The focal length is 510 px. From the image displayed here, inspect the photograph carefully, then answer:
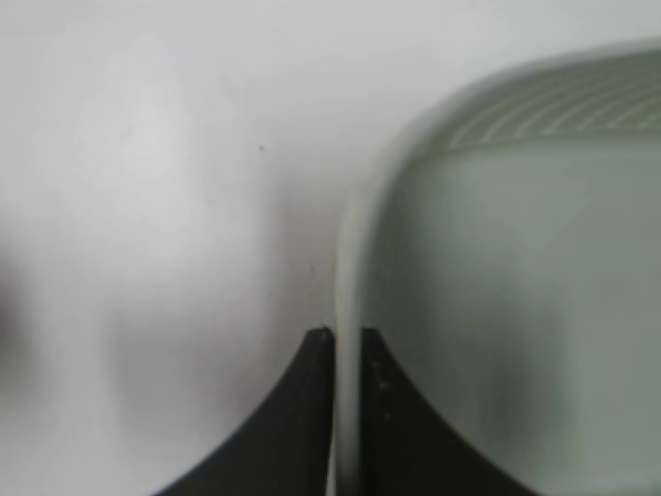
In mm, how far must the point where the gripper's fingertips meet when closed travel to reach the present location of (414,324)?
49

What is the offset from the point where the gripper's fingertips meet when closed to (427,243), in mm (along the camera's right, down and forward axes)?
(28, -30, 41)

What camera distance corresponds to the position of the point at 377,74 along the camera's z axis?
15.9 centimetres

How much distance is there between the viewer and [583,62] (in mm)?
162

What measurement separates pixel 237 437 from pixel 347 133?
0.11m

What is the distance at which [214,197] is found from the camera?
0.16m

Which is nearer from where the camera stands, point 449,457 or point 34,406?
point 449,457

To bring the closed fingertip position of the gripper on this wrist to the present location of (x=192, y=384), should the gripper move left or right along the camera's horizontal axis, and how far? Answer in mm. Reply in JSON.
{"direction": "left", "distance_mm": 49}

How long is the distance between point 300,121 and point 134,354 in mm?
92

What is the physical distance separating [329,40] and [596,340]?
129 millimetres

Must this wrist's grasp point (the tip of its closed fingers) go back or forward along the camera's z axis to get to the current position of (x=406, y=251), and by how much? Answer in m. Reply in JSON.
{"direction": "forward", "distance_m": 0.041}

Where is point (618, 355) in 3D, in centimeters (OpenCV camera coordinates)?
(9.4, 4.0, 16.8)

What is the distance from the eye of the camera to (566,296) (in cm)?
16.5

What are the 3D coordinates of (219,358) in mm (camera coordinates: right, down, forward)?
(-38, 41, 168)

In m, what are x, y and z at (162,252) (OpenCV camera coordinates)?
(-0.055, 0.006, 0.163)

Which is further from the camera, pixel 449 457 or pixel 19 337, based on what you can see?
pixel 19 337

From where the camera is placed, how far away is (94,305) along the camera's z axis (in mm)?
163

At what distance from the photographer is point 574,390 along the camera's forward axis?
0.17 metres

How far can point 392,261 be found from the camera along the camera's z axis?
6.35 inches

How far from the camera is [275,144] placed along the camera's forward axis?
0.526 ft

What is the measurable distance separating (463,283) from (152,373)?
0.345 feet

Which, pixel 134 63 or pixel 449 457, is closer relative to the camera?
pixel 449 457

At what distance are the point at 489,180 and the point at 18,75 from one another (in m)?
0.15

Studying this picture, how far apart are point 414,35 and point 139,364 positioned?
0.14 m

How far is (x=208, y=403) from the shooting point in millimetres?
169
